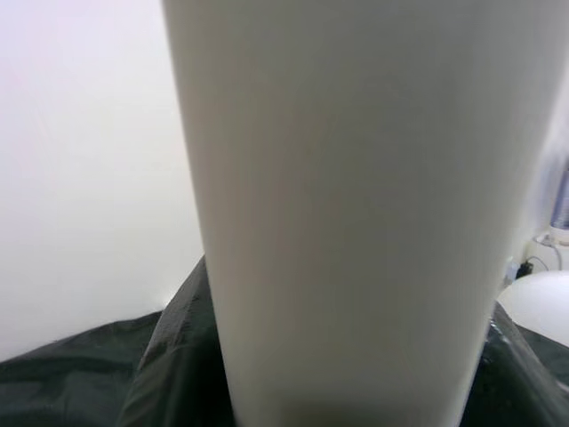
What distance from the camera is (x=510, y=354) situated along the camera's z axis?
6.2 cm

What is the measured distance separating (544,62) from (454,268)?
0.095 feet

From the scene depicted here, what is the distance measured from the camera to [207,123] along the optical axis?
0.050m

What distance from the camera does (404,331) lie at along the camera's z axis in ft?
0.184

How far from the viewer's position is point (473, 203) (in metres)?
0.050

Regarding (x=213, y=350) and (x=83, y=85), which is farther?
(x=83, y=85)

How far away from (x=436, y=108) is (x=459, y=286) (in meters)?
0.028

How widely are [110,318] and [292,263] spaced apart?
0.465 metres

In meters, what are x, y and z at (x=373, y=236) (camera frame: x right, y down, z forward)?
(0.012, 0.003, 0.049)

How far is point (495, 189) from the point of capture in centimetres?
5.0

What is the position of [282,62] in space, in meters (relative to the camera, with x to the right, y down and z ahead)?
(-0.001, -0.018, 0.043)

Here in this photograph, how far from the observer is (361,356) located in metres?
0.058

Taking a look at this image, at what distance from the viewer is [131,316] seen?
45.9 cm

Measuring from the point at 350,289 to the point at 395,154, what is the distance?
2.0cm

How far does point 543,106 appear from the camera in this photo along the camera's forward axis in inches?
1.90

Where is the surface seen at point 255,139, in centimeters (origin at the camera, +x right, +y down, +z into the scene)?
(-0.4, -1.0, 4.7)

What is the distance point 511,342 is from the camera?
63 millimetres

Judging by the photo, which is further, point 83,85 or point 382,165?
point 83,85

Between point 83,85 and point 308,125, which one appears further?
point 83,85

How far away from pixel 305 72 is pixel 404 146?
0.049ft

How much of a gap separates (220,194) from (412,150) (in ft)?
0.089
